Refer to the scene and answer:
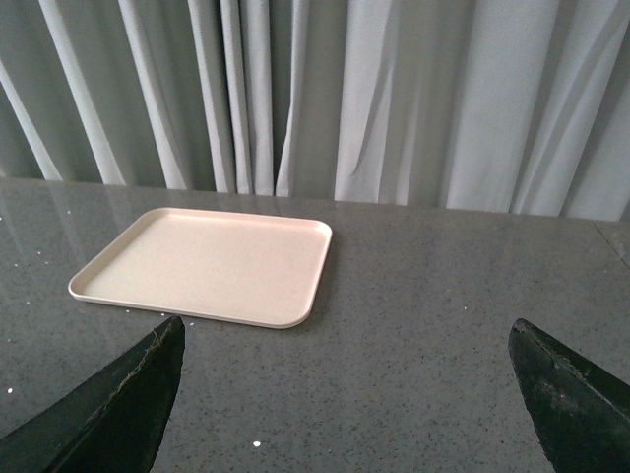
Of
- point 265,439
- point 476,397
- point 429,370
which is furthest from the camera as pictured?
point 429,370

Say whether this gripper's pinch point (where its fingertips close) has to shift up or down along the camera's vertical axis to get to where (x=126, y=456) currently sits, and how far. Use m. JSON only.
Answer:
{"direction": "down", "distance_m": 0.019}

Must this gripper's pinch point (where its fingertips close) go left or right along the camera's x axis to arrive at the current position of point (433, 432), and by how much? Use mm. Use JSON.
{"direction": "right", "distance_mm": 92}

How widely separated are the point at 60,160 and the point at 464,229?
768 mm

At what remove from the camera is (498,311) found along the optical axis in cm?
45.2

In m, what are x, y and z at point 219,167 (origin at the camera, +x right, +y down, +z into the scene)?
(-0.172, -0.132, 0.699)

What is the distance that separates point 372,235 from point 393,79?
22.3 centimetres

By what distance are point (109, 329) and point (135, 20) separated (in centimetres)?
45.0

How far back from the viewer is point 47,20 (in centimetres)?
60.2

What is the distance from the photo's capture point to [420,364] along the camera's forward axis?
38.9cm

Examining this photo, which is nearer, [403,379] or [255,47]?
[403,379]

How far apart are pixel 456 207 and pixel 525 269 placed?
0.579ft

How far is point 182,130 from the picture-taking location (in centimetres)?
69.9

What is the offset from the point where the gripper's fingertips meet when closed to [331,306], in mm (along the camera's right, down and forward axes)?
(11, 55, 360)

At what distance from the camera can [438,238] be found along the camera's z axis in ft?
1.930

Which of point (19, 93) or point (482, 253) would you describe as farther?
point (19, 93)

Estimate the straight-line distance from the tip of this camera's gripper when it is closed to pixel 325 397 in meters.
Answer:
0.285

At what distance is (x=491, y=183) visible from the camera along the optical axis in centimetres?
61.6

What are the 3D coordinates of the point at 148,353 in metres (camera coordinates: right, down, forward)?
(-0.035, 0.023, 0.081)

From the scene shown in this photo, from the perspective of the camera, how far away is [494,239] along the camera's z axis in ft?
1.918

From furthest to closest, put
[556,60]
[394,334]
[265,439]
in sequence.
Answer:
1. [556,60]
2. [394,334]
3. [265,439]

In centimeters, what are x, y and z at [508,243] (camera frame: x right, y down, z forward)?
(28.4, 0.4, 57.4)

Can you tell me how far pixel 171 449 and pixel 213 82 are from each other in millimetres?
513

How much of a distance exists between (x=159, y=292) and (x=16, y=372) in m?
0.158

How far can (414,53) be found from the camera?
1.748 feet

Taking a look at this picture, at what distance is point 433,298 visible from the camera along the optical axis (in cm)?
47.2

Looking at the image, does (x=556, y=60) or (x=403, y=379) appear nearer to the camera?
(x=403, y=379)
